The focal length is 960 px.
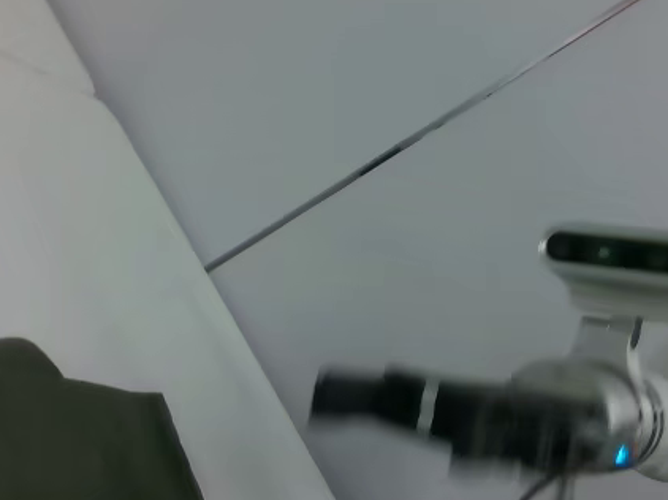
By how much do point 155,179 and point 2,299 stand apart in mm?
387

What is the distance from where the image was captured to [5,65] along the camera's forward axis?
0.660 metres

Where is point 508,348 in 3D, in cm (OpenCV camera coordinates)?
(13.9, 7.9, 78.2)

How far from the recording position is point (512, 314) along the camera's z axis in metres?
0.781

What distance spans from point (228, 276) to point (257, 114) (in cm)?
14.1

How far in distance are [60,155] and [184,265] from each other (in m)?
0.159

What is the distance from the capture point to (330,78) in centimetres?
81.3

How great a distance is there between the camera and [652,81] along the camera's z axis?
2.495ft

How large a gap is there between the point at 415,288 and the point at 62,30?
15.20 inches

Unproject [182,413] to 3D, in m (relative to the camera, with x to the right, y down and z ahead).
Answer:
(-0.094, 0.103, 0.597)

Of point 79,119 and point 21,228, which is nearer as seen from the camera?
point 21,228

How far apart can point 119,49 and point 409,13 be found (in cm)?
25.8

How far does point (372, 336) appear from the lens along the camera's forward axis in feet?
2.634

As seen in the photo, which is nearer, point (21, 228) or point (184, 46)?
point (21, 228)

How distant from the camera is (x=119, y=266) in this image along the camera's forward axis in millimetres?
642

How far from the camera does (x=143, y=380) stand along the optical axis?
0.568 m

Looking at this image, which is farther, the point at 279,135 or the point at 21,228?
the point at 279,135

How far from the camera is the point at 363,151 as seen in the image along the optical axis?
80.6 cm

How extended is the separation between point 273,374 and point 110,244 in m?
0.226

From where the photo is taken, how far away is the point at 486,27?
2.577ft

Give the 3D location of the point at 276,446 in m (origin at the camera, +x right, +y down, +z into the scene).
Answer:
(-0.044, 0.151, 0.735)
